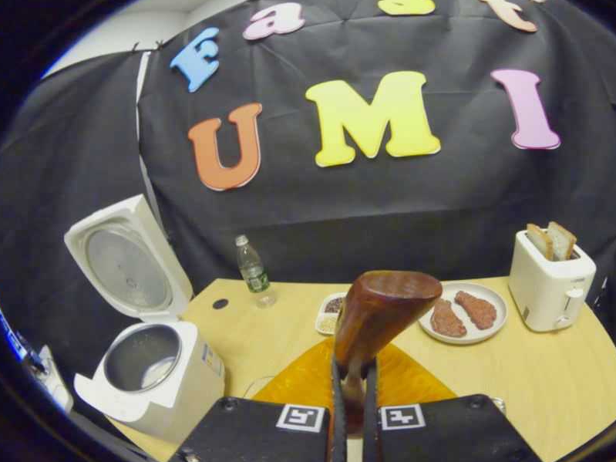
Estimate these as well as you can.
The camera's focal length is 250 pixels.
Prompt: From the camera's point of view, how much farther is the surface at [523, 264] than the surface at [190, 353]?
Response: Approximately 2.2 in.

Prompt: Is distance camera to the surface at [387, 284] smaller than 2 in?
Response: No.

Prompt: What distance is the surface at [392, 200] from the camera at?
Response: Approximately 25.9 in.

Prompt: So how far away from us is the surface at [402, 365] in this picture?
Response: Approximately 3.6 in.

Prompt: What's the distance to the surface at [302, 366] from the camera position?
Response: Approximately 4.0 in.

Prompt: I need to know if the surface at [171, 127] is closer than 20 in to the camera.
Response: No.

